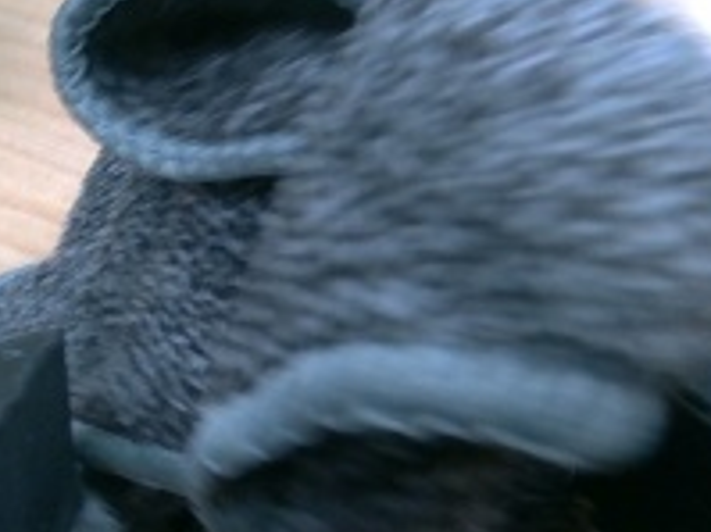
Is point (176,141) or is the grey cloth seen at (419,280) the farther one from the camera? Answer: Point (176,141).
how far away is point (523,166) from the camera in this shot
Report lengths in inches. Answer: 2.7 in.
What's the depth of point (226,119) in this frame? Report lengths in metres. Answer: 0.091 m.
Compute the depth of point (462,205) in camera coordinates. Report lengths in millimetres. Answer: 71 mm.
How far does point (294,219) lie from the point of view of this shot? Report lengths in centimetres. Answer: 7.8 cm.
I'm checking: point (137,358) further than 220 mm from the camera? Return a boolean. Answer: False
